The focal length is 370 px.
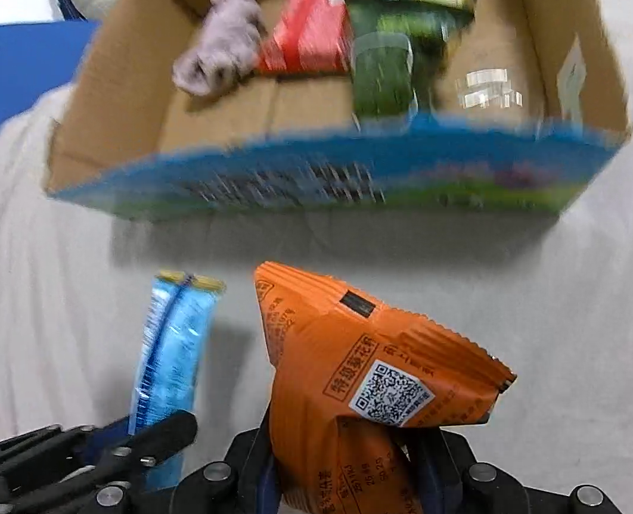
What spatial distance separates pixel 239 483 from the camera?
2.67 inches

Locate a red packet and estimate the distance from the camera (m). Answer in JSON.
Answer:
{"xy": [309, 28], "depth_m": 0.234}

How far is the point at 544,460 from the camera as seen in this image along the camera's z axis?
15.7cm

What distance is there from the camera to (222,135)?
27.3cm

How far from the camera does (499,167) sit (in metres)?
0.138

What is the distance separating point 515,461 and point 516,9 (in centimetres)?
31.9

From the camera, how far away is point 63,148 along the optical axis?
0.692 feet

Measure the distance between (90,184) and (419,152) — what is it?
18.6 centimetres

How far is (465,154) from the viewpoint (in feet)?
0.432

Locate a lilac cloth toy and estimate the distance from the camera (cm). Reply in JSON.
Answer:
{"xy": [223, 41], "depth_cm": 24.8}

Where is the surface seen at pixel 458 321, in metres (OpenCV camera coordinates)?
(0.079, 0.035, 0.193)

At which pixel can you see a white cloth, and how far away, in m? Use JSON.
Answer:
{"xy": [620, 320], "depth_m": 0.156}

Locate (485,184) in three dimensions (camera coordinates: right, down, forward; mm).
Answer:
(79, -37, 160)

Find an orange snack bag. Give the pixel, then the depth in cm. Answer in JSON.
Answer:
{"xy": [369, 374], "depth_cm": 7.3}

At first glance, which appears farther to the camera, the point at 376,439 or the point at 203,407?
the point at 203,407

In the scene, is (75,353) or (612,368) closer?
(612,368)

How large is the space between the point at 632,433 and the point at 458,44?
27.8cm

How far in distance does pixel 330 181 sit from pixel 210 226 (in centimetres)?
12.1

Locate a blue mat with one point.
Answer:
(30, 75)

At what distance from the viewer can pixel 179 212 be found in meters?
0.263

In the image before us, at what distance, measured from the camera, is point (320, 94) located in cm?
25.0

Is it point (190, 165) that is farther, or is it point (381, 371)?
point (190, 165)

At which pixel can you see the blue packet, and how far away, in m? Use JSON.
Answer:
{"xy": [171, 343], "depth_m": 0.152}
